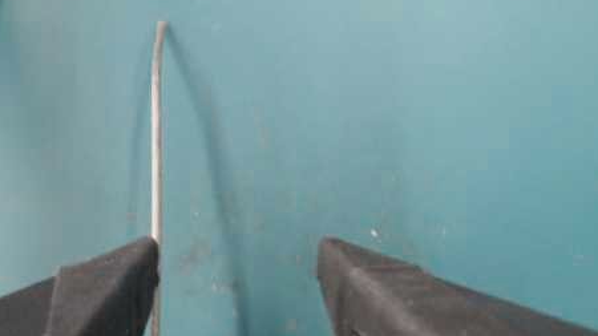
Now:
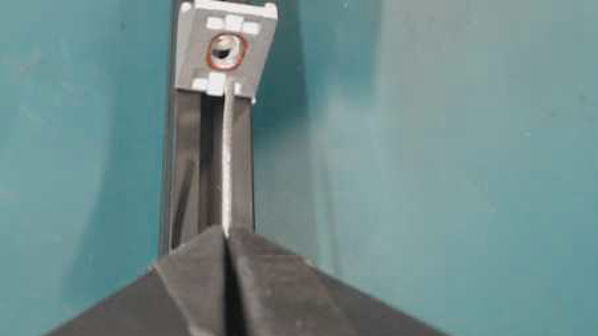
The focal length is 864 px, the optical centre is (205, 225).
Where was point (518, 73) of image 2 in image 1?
out of view
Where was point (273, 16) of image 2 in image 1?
out of view
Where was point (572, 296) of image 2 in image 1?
[291, 129]
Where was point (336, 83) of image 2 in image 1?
out of view
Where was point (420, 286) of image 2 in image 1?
[100, 129]
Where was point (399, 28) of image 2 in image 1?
out of view
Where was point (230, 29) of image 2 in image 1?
out of view
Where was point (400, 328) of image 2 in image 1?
on the gripper
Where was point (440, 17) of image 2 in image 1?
out of view
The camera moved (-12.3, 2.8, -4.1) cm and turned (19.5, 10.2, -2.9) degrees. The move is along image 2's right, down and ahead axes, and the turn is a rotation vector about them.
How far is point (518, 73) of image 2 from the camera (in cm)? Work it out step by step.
Match in image 1: out of view, so can't triangulate
Depth ≈ 30.1 cm
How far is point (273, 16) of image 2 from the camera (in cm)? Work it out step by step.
Match in image 1: out of view, so can't triangulate
Depth ≈ 19.4 cm
